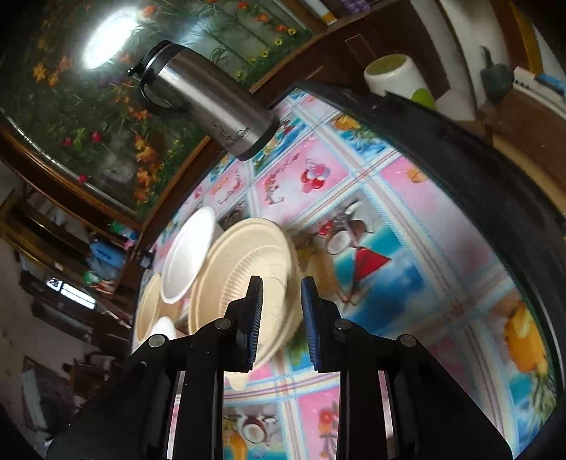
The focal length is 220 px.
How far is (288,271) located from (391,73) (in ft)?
3.208

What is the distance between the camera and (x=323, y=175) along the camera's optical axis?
0.778ft

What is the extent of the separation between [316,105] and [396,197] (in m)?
0.263

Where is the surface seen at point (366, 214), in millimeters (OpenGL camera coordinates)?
(73, 15, -176)

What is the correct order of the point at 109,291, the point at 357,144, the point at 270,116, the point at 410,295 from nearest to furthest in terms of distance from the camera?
1. the point at 410,295
2. the point at 357,144
3. the point at 270,116
4. the point at 109,291

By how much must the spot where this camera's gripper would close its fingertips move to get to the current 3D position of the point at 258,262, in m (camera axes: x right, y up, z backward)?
(-0.024, 0.003, -0.103)

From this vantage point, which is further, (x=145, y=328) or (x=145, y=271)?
(x=145, y=271)

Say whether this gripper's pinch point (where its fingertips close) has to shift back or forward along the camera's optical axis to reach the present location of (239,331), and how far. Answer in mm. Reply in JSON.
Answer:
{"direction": "back", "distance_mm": 53}

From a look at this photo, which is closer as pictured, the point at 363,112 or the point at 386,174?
the point at 386,174

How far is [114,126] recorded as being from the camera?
2.981 ft

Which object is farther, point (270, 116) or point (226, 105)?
point (270, 116)

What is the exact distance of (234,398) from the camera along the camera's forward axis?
17.1cm

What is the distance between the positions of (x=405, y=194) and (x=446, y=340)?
11.6 centimetres

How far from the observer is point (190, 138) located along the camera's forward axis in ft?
3.727

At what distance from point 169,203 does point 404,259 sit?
4.778 feet

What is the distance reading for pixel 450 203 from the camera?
12.4cm

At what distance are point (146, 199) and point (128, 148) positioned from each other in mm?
398

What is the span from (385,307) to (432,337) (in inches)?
1.64

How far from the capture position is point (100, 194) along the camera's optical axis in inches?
46.42

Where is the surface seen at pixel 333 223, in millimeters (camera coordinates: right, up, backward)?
(49, 8, -197)

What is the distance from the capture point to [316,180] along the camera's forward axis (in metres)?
0.243

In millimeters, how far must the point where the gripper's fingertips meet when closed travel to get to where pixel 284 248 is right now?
39

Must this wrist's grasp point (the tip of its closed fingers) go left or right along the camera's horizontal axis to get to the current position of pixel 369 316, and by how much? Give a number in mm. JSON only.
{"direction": "right", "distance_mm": 61}

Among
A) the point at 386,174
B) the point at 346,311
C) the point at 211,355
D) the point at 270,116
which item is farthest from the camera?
the point at 270,116

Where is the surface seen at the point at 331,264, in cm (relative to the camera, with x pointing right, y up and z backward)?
(4.3, -2.8, -17.8)

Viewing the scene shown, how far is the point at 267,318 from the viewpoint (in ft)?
0.635

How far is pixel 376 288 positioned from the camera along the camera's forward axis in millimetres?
141
